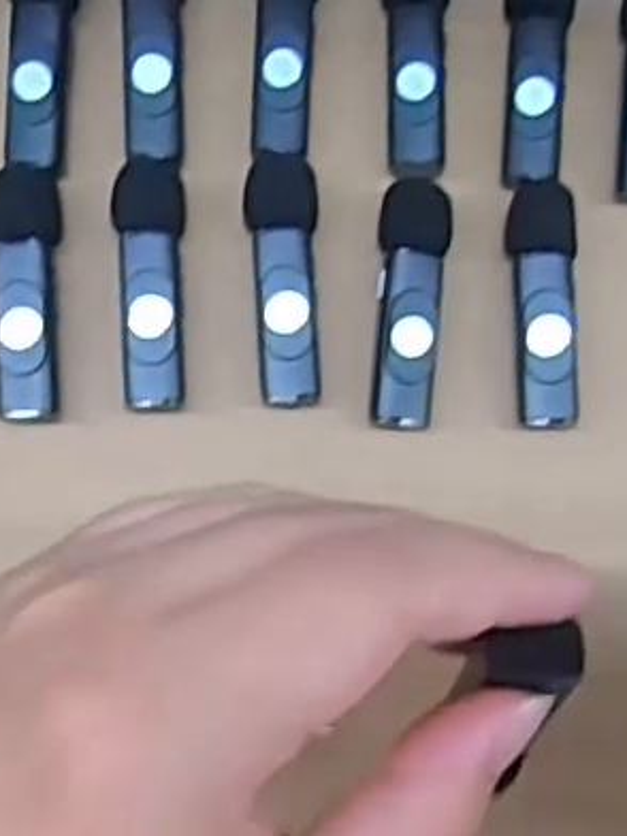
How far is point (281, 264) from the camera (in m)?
0.301
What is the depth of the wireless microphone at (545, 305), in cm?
30.7
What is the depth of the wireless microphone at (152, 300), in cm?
30.6
